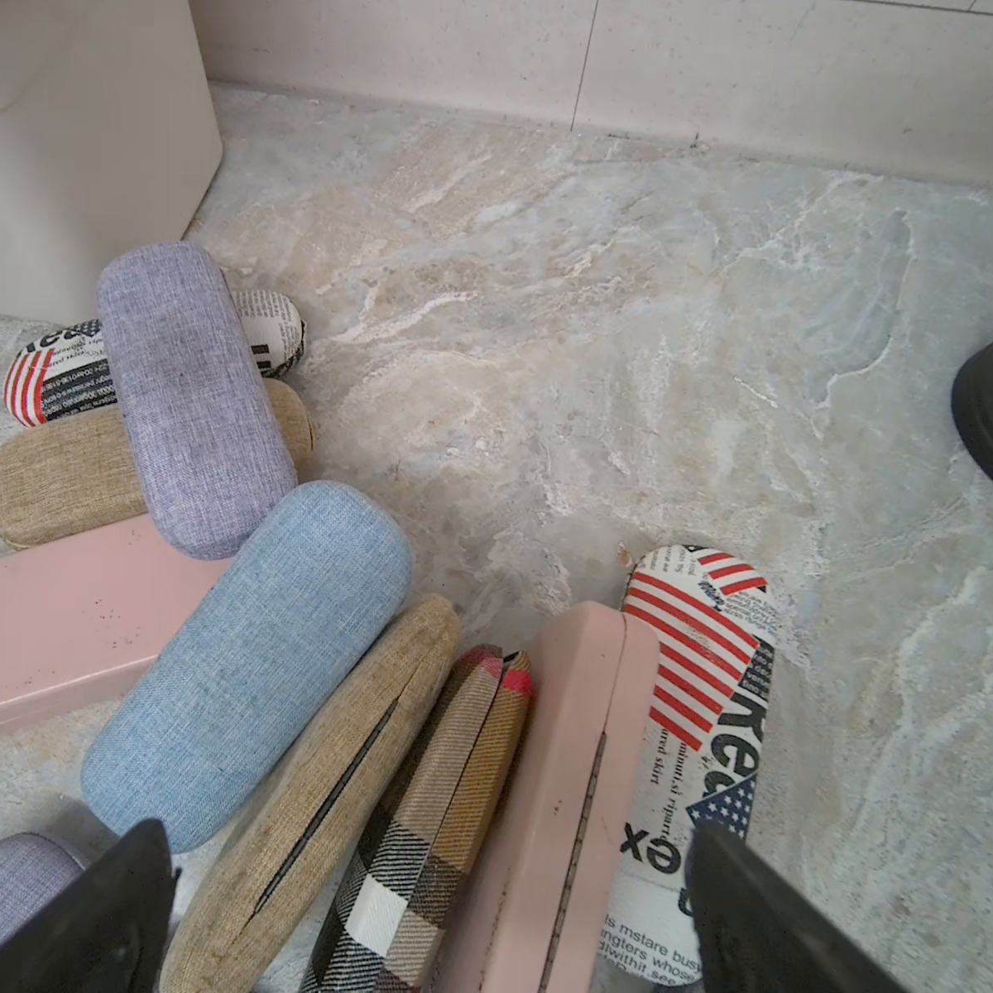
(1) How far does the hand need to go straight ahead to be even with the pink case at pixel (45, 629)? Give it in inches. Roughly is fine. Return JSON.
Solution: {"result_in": 5}
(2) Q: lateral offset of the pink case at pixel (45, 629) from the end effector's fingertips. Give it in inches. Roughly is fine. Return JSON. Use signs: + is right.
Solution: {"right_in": -7}
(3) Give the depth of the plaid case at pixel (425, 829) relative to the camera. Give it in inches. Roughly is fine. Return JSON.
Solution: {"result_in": 7}
